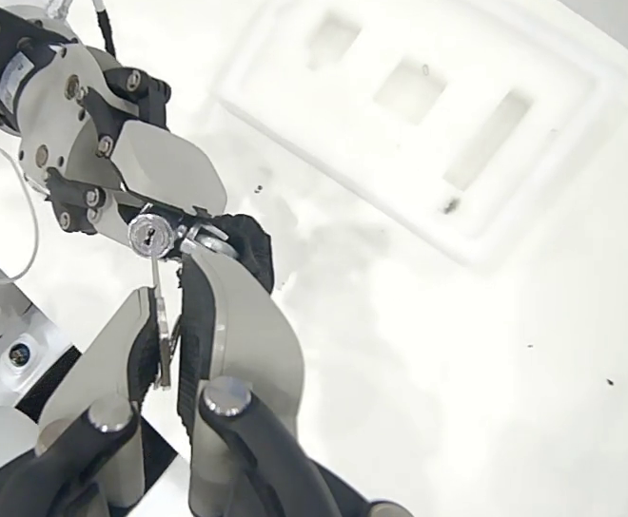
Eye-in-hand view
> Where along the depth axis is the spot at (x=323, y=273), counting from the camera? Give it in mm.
504 millimeters.
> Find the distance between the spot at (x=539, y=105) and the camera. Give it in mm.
474 millimeters.
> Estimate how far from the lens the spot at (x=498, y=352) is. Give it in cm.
49.7 centimeters.
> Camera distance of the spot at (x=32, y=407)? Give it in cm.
79.4 centimeters.
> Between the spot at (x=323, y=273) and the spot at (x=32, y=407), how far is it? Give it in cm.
70.3 centimeters.
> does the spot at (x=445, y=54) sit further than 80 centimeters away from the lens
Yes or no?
No.
